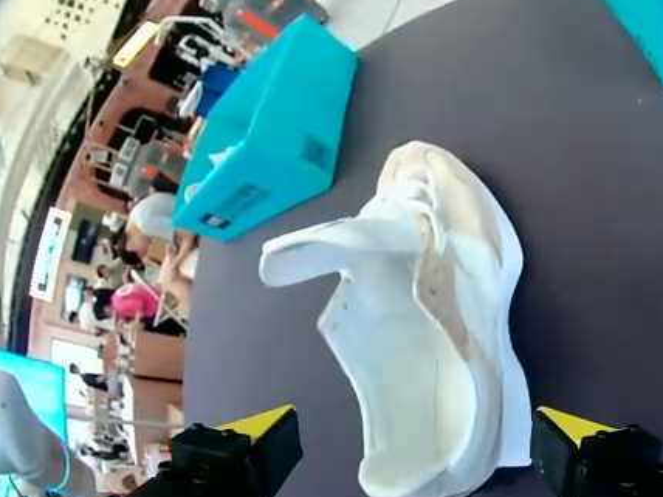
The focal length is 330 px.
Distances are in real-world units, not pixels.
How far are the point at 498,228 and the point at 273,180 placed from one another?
0.31 metres

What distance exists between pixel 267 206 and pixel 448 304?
0.41 metres

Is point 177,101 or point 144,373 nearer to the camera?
point 144,373

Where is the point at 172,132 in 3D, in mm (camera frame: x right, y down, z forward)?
(-3424, -2447, 5962)

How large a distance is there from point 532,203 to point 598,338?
0.396ft

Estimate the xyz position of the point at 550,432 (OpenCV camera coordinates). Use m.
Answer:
(0.064, 0.056, 0.070)

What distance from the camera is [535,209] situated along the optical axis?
223 mm

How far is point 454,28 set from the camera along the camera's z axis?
0.38 meters

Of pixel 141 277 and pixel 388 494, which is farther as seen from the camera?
pixel 141 277

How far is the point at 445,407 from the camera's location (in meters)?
0.17

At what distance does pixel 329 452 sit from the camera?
316 millimetres

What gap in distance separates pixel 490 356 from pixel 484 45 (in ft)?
1.23

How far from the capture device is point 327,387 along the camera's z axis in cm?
34.4

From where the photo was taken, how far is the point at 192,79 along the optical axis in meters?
5.51

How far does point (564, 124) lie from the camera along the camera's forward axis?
220mm

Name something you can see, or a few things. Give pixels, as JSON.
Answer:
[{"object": "shoe", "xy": [419, 302]}]

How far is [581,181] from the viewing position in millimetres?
197
